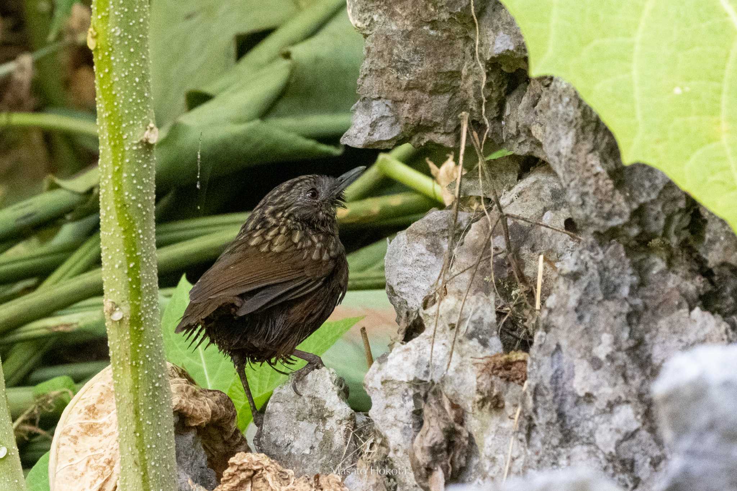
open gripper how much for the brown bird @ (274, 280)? Approximately 7.1 centimetres.
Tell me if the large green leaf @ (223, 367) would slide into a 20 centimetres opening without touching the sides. Yes.
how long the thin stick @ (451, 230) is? Approximately 12.5 centimetres.
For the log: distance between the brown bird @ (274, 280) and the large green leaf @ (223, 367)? Approximately 7.2 centimetres.
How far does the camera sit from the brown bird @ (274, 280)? Approximately 67.3 centimetres.
